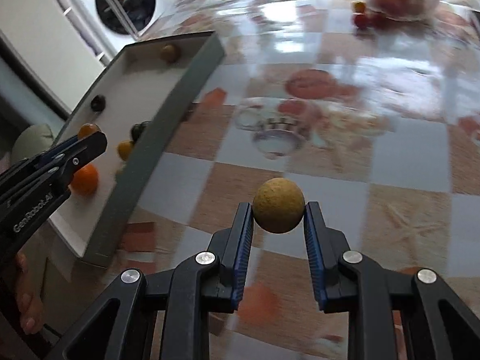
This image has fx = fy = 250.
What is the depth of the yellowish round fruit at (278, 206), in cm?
11.6
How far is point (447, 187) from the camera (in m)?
0.153
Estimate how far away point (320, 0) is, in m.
0.330
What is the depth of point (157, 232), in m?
0.189
